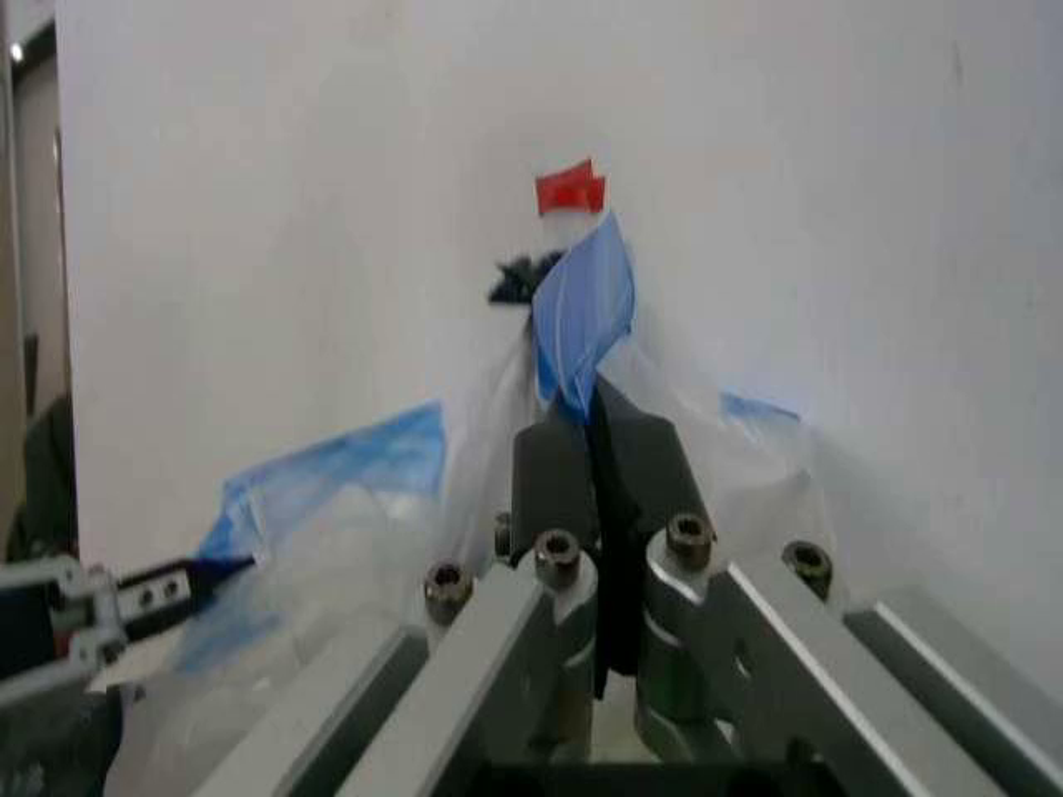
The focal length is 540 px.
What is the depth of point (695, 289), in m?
0.402
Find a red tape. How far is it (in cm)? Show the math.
Pixel: (568, 188)
Endpoints: (535, 189), (606, 185)
Size in the image = sqrt((606 - 535)^2 + (189 - 185)^2) = 71 px
Real size: about 6.1 cm
Distance = focal length * real size / size in the image = 540 * 6.1 / 71 = 46.4 cm
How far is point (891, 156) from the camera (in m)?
0.350
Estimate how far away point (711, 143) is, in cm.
39.8
